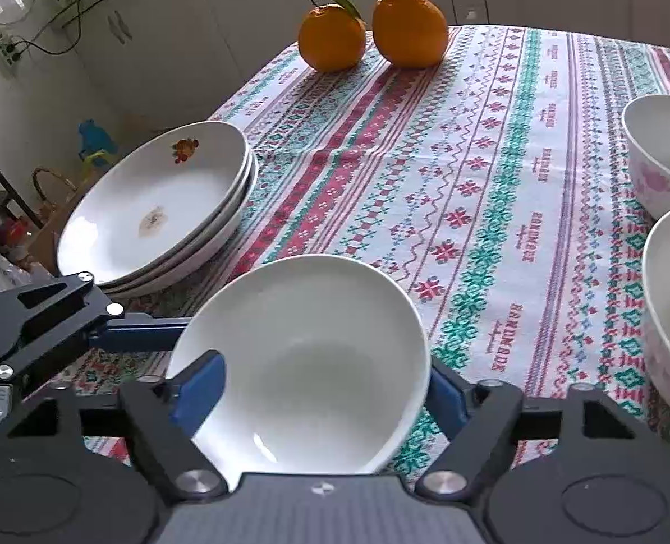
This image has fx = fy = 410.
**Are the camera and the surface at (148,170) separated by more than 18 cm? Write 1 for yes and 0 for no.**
1

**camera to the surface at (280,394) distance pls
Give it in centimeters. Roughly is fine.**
16 cm, roughly.

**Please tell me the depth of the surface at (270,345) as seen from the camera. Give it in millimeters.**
Roughly 165 mm from the viewpoint.

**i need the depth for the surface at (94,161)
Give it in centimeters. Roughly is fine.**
I'd estimate 116 cm.

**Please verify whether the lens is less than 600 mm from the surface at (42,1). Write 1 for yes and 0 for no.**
0

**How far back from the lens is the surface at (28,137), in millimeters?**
Close to 1303 mm.

